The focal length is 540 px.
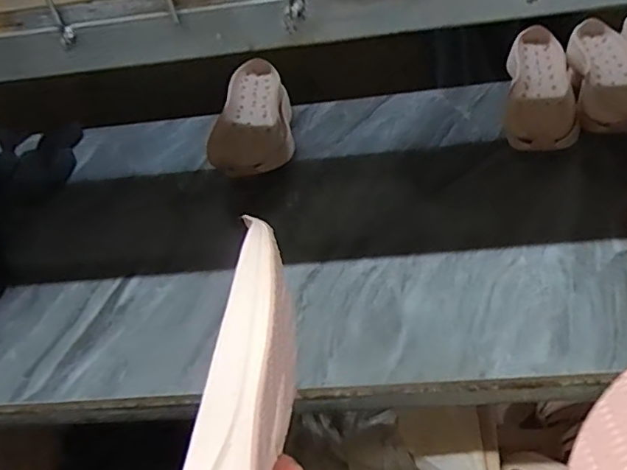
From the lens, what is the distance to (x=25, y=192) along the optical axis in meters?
1.05

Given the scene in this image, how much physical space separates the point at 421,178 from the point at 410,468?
71.0 cm

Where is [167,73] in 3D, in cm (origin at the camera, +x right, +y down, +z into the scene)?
(-27.5, -30.7, 104.8)

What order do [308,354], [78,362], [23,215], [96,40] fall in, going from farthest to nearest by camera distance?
[23,215], [78,362], [308,354], [96,40]

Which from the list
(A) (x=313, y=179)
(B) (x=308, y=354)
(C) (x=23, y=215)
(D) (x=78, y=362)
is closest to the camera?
(B) (x=308, y=354)

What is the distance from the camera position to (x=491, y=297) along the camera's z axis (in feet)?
1.94

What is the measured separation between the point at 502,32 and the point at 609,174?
59.7 centimetres

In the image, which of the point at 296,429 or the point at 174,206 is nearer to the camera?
the point at 174,206

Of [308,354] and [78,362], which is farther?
[78,362]

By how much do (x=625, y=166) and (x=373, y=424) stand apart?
81.1 centimetres

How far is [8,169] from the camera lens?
1125mm

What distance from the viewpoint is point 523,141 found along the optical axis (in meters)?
0.75

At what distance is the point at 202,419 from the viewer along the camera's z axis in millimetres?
301

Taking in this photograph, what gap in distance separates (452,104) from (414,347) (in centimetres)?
56.2

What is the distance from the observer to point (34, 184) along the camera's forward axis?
106.6cm

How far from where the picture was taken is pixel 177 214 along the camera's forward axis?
94.7 centimetres

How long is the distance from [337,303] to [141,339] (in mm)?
237

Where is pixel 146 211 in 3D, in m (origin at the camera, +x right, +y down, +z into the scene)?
(-0.288, -0.042, 0.964)

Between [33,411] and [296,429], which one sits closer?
[33,411]

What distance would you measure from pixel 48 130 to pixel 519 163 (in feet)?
3.23

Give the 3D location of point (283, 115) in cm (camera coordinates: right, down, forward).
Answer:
(-5.0, -20.3, 92.4)

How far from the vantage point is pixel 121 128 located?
46.03 inches

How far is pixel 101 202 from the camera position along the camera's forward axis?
0.99 meters
